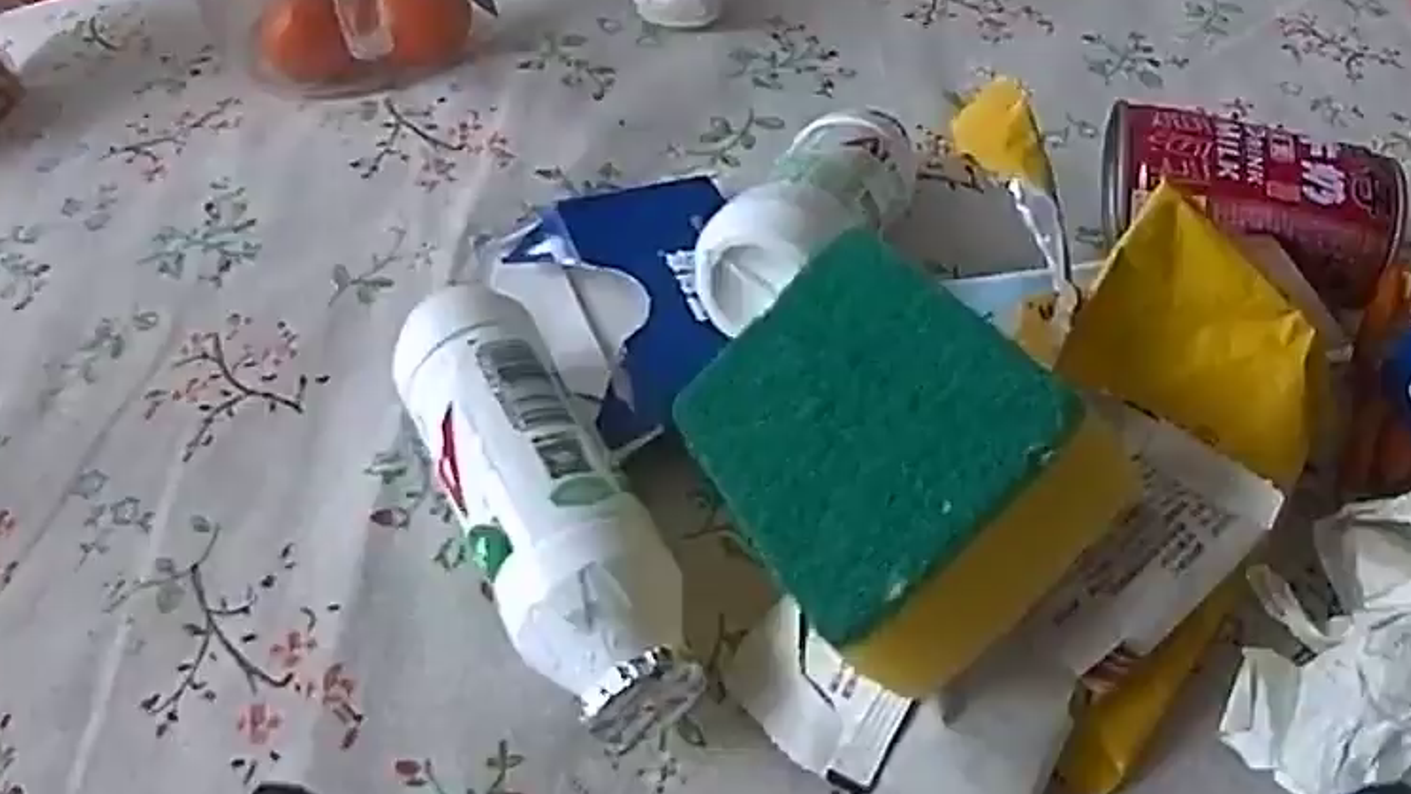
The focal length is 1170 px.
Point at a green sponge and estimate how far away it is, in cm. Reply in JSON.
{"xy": [895, 454], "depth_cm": 20.5}
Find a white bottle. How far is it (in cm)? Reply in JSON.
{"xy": [568, 549], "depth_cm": 22.6}
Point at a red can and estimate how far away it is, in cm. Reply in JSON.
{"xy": [1328, 198], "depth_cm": 29.5}
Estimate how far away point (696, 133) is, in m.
0.38
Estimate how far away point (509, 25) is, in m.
0.41
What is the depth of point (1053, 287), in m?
0.28
